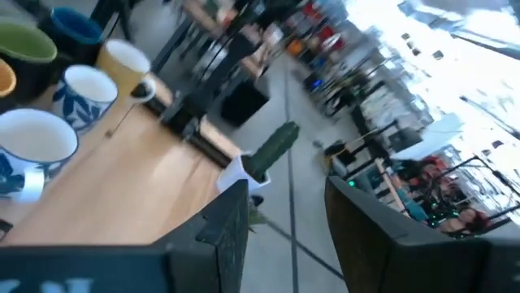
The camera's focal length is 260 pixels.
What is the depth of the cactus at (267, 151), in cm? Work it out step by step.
Actual size ≈ 21.9 cm
Opposite edges: (248, 174), (293, 122)
Size in pixels = √((293 - 248)² + (174 - 122)²) = 69 px
Distance = focal length · actual size / size in pixels = 260 · 21.9 / 69 = 82.5 cm
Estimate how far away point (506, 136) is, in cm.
323.6
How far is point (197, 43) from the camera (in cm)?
273.6
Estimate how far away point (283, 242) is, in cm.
230.3
